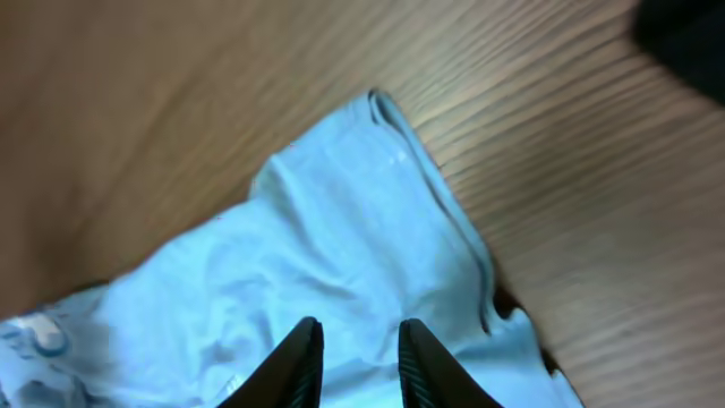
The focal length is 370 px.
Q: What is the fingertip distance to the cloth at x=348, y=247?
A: Around 16.0 cm to the cloth at x=348, y=247.
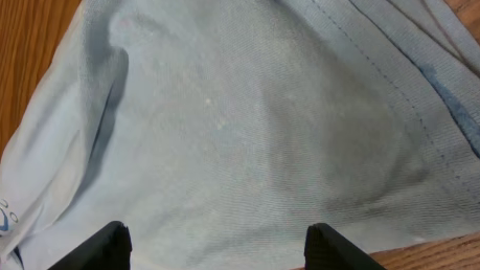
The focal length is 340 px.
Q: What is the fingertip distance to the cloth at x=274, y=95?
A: Around 7.5 cm to the cloth at x=274, y=95.
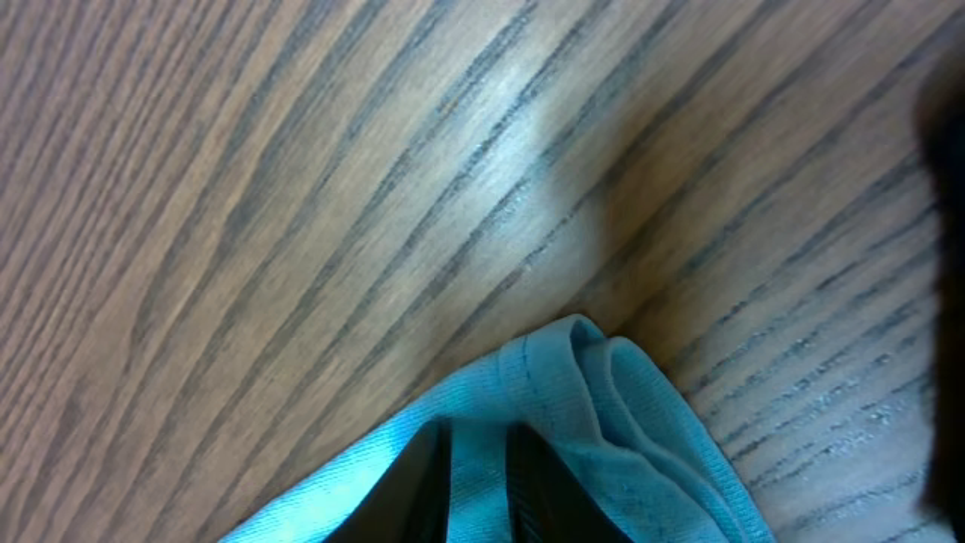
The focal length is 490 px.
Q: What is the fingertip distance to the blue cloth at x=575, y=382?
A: Around 2.4 cm to the blue cloth at x=575, y=382.
